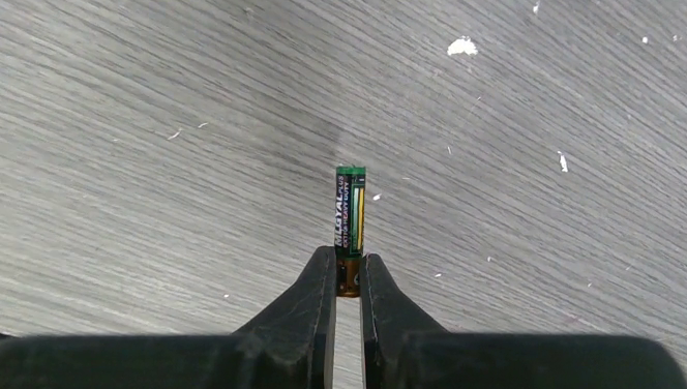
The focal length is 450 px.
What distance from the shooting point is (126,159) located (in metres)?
0.162

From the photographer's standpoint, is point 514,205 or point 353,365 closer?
point 514,205

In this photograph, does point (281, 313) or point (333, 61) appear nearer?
point (281, 313)

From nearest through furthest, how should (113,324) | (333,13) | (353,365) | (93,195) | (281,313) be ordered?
(281,313), (333,13), (93,195), (113,324), (353,365)

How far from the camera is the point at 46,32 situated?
0.142 meters

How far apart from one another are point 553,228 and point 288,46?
13.3cm

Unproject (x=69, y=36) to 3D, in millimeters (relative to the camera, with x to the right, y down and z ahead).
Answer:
(-85, -49, 143)

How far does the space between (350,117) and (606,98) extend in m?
0.098

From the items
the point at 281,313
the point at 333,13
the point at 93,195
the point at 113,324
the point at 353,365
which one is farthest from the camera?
the point at 353,365

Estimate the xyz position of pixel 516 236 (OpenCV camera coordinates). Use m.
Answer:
(0.075, 0.018, 0.191)

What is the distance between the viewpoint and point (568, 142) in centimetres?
17.3

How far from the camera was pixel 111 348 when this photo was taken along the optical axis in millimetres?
34

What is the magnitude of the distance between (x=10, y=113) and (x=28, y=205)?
0.113 ft

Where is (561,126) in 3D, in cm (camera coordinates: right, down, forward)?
(8.4, -2.6, 17.0)

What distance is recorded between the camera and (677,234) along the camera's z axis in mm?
198

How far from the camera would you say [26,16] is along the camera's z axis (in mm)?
140

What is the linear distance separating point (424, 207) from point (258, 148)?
0.228ft

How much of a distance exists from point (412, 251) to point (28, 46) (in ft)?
0.503

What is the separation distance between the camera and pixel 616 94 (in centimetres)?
16.6

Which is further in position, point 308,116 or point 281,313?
point 308,116

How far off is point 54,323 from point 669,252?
27.8 centimetres

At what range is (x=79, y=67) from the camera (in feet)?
0.484

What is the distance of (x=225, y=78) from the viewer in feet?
0.501
